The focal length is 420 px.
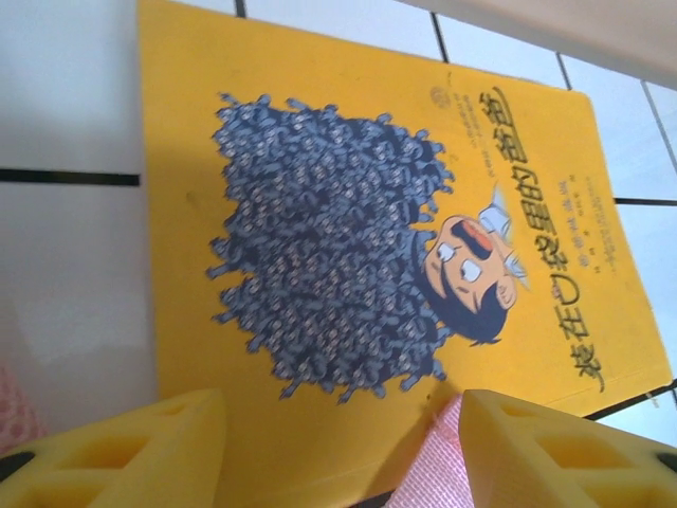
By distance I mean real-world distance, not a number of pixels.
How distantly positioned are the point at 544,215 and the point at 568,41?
17.0cm

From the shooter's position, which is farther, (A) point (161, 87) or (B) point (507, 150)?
(B) point (507, 150)

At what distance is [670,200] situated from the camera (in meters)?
0.267

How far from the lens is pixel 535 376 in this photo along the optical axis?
147mm

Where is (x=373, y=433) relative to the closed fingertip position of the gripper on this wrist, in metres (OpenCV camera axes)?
(0.009, 0.014, 0.020)

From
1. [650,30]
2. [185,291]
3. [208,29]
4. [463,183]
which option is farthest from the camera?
[650,30]

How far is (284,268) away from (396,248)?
39 mm

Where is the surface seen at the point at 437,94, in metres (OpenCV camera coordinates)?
(0.039, -0.062, 0.161)

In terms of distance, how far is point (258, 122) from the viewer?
122 mm

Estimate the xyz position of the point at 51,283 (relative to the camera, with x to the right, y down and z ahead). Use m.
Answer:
(-0.069, 0.006, 0.100)

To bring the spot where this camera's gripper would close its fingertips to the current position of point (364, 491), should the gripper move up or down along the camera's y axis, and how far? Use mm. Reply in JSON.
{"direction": "down", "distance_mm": 27}

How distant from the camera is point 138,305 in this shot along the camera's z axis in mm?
107

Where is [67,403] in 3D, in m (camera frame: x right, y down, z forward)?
(-0.062, 0.034, 0.095)

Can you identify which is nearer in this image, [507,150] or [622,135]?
[507,150]

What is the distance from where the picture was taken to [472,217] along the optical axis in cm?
15.3

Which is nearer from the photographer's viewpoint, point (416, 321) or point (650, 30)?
point (416, 321)

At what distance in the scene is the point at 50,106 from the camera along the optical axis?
0.364 feet

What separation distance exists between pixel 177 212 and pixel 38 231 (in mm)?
34

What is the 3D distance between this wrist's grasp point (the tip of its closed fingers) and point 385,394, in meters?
0.028

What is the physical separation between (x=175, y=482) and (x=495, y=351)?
0.109 meters

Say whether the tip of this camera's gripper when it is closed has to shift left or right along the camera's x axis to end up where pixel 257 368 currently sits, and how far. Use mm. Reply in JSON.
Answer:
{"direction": "left", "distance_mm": 21}

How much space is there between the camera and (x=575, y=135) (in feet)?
0.655

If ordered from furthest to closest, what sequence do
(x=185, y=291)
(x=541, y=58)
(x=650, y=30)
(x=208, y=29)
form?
(x=650, y=30) → (x=541, y=58) → (x=208, y=29) → (x=185, y=291)

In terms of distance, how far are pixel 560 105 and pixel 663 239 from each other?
0.390 ft

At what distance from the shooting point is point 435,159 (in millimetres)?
151

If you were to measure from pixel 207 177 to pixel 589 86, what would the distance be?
0.259 m

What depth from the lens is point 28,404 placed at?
9.1 centimetres
